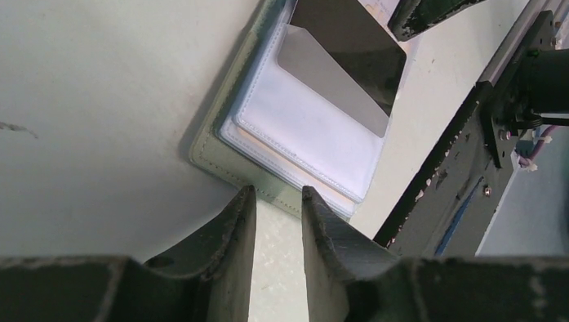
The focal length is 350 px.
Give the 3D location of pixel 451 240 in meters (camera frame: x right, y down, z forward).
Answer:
(0.138, 0.066, 0.291)

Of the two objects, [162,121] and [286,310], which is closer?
[162,121]

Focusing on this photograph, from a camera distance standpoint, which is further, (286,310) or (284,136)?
(286,310)

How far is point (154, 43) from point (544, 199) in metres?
0.55

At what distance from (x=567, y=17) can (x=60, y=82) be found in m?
0.59

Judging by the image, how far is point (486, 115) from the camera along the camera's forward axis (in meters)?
0.31

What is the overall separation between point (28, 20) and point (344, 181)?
14.0 centimetres

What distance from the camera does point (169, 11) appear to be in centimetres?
12.3

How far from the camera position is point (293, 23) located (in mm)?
148

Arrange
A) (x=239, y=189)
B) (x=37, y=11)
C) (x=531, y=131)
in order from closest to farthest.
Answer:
(x=37, y=11) < (x=239, y=189) < (x=531, y=131)

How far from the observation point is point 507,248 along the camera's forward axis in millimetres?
398

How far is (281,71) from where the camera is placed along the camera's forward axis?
0.15m

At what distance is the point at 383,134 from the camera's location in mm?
196

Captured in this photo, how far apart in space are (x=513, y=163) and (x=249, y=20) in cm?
35.8

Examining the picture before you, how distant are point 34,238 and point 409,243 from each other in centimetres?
22.2

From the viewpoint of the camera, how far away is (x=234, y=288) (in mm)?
80

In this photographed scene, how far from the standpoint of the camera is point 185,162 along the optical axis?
5.29 inches

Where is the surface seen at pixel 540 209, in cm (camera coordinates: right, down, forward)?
(34.7, 6.6, 47.5)

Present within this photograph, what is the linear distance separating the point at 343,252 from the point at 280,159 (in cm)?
7.7

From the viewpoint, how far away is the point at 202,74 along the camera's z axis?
134 millimetres

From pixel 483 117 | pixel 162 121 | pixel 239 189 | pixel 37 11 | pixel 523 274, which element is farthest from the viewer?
pixel 483 117

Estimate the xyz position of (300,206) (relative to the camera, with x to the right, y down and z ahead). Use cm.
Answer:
(0.7, 2.2, 17.1)

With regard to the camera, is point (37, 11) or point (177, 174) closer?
point (37, 11)
